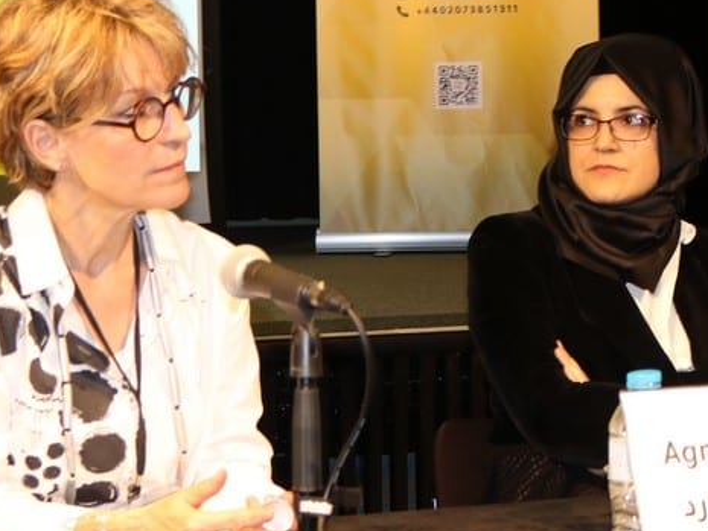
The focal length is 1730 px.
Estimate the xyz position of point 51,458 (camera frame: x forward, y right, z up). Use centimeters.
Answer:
(195, -34, -22)

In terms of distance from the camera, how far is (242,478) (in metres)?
2.04

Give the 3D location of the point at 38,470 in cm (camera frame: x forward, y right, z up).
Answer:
(195, -36, -23)

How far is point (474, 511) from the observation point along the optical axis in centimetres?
200

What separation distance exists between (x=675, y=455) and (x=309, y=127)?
16.7 ft

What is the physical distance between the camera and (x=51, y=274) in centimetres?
194

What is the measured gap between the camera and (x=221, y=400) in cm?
211

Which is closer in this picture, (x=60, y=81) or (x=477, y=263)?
(x=60, y=81)

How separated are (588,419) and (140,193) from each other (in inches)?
30.8

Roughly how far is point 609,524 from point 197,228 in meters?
0.64

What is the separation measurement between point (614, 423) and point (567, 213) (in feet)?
3.19

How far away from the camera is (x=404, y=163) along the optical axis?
5046 mm

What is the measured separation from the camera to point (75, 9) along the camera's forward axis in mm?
1956

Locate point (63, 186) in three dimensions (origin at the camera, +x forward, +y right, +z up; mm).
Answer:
(2035, -345, 94)

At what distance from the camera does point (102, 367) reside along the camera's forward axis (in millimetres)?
2009

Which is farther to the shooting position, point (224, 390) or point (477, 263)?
point (477, 263)

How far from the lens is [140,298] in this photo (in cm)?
208

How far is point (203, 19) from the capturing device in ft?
14.4

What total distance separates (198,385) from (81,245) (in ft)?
0.73

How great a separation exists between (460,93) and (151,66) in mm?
3057

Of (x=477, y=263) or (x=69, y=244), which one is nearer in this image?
(x=69, y=244)
